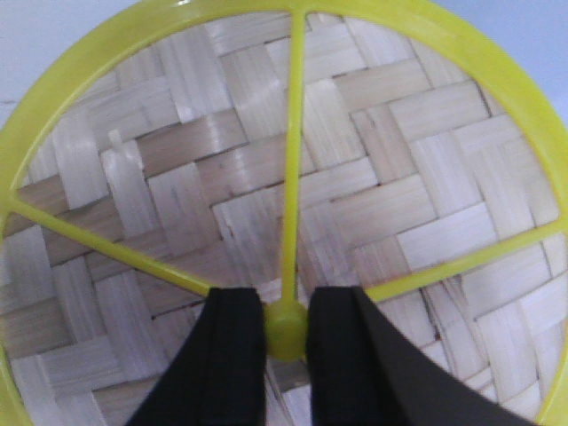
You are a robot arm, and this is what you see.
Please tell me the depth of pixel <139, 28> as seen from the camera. Roughly 14.5 centimetres from the viewpoint.
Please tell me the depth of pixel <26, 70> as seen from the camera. Roughly 30.2 centimetres from the viewpoint.
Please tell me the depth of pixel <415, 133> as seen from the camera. Roughly 14.6 centimetres from the viewpoint.
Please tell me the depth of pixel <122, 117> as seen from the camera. Roughly 14.1 centimetres from the viewpoint.
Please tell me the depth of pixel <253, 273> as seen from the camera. Roughly 13.1 centimetres from the viewpoint.
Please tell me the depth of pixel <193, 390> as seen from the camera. Roughly 7.8 centimetres from the viewpoint.
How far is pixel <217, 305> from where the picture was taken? Depth: 10.1 centimetres.
